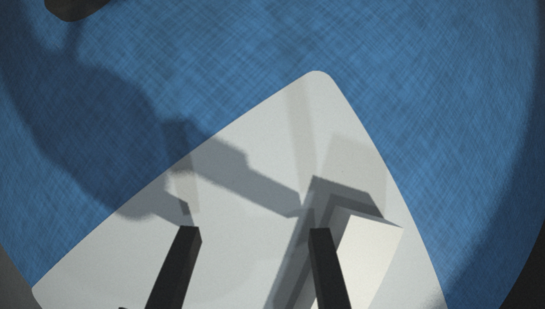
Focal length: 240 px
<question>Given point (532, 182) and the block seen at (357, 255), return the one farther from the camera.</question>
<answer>point (532, 182)</answer>
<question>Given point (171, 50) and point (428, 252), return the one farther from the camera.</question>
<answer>point (428, 252)</answer>
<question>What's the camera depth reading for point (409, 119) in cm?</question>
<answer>15</answer>
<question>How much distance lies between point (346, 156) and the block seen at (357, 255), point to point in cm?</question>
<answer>6</answer>
